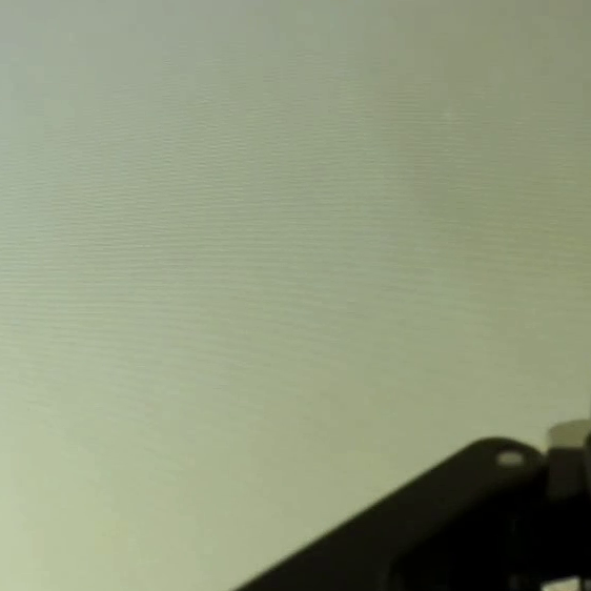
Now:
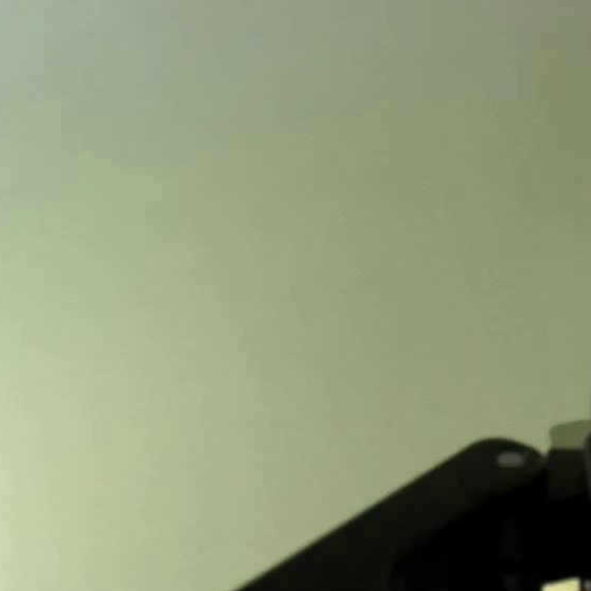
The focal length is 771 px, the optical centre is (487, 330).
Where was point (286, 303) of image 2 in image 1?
[181, 459]
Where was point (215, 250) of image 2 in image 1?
[87, 415]
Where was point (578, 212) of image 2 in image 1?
[485, 307]
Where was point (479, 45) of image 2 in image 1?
[349, 150]
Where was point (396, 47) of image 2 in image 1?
[261, 163]
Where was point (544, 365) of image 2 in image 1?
hidden
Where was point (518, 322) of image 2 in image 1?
[443, 432]
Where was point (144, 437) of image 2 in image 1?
out of view
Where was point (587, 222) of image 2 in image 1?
[495, 315]
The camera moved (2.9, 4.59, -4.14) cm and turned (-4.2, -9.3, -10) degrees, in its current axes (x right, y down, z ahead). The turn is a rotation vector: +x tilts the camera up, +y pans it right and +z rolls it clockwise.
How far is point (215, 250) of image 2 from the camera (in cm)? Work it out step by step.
Match in image 1: (87, 415)
Lens distortion: small
Without the rotation = (87, 415) rotated by (4.2, 9.3, 10) degrees = (232, 299)
Disparity in y = 299 − 250 = 49 px
Pixels from centre = 299 − 330 = -31 px
Depth = (focal length × move down − pixels from centre × move ahead) / disparity = (771 × 4.59 − (-31) × (-4.14)) / 49 = (3538.89 − 128.34) / 49 = 3410.55 / 49 = 69.6 cm
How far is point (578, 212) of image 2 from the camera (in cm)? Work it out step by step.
Match in image 1: (485, 307)
Lens distortion: small
Without the rotation = (485, 307) rotated by (4.2, 9.3, 10) degrees = (620, 261)
Disparity in y = 261 − 212 = 49 px
Pixels from centre = 261 − 330 = -69 px
Depth = (focal length × move down − pixels from centre × move ahead) / disparity = (771 × 4.59 − (-69) × (-4.14)) / 49 = (3538.89 − 285.66) / 49 = 3253.23 / 49 = 66.4 cm
